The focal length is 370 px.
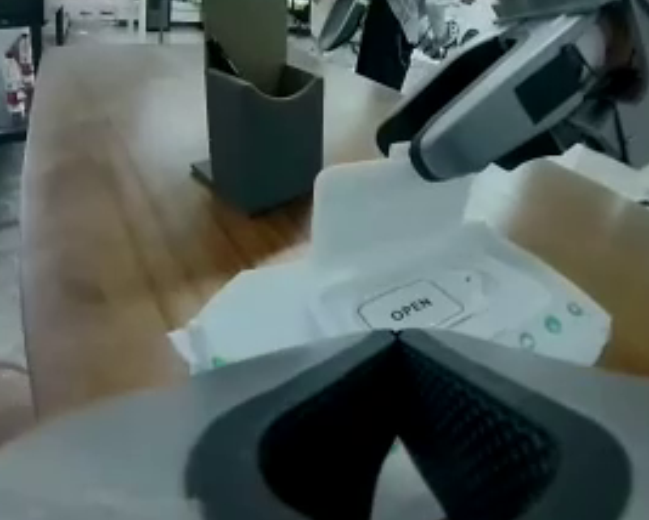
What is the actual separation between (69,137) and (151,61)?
355mm

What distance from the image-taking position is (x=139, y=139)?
357 millimetres

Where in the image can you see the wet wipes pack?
(421,302)

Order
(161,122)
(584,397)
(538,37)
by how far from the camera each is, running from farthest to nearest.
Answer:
(161,122)
(538,37)
(584,397)

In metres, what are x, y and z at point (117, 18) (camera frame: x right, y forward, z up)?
(-3.109, 4.180, 3.175)

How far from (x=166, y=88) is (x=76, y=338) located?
0.436m

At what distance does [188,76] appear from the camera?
0.551m

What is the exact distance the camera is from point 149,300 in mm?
211

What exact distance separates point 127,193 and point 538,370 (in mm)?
301

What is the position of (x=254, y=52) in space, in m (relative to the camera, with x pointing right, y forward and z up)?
(-0.062, 0.262, 0.162)

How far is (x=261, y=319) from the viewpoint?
164 millimetres

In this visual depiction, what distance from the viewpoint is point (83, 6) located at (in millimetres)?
3886

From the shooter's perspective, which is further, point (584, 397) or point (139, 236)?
point (139, 236)

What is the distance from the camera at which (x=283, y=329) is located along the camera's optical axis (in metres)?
0.160

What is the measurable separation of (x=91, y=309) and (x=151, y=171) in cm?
16.0

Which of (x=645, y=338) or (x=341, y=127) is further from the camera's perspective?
(x=341, y=127)

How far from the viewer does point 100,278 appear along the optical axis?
0.215 m

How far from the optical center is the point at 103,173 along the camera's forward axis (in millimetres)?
297
